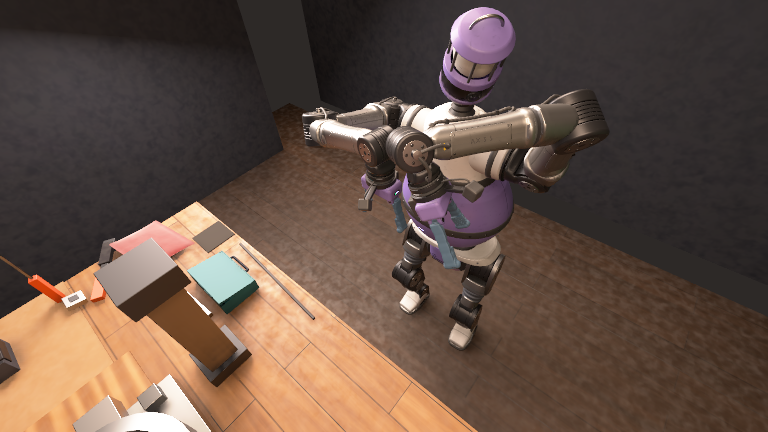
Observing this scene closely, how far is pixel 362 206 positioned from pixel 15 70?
2.124 m

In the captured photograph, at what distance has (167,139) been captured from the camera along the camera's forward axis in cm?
236.3

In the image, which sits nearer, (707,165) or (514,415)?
(514,415)

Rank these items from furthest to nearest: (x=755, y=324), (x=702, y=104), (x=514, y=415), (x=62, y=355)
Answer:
(x=755, y=324) → (x=702, y=104) → (x=514, y=415) → (x=62, y=355)

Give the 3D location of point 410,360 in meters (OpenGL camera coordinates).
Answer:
(0.140, -0.764, -1.811)

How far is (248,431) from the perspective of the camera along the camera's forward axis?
963 millimetres

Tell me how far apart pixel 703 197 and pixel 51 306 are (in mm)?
3160

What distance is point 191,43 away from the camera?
221.7 cm

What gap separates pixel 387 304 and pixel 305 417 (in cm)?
109.2

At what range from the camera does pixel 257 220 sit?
101.43 inches

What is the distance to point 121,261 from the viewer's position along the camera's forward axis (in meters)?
0.764

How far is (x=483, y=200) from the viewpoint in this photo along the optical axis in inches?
42.77

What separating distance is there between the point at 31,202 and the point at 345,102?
2.515 metres

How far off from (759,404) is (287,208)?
286.4cm

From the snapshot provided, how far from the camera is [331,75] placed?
11.273ft

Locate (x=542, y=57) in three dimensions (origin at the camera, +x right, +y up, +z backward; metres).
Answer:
(0.958, 0.958, -2.072)

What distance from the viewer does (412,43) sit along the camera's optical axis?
2.606 metres

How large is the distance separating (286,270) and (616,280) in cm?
205.7

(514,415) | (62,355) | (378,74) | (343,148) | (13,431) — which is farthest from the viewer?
(378,74)

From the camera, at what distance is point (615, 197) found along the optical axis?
2.287 m

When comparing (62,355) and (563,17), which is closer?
(62,355)

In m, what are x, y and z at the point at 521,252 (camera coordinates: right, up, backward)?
(0.905, -0.240, -2.255)
